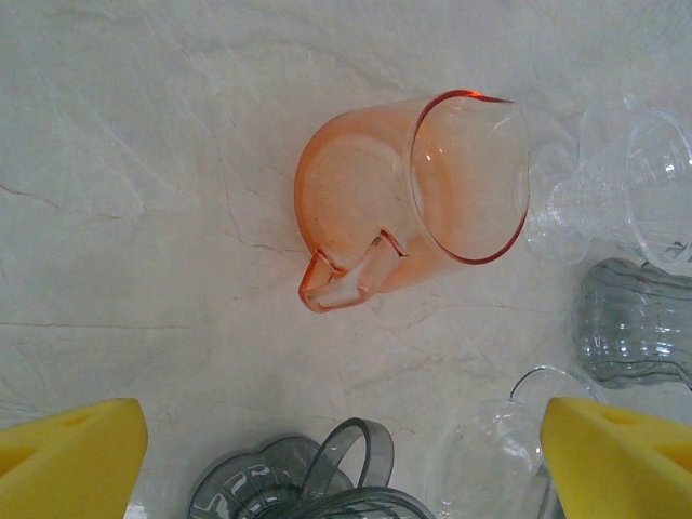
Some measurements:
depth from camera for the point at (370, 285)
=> 16.8 cm.
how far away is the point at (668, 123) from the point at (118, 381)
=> 36.4 cm.
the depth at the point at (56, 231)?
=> 17.8 cm.
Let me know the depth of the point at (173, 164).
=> 20.2 cm.
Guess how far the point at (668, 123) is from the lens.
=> 28.2 cm.
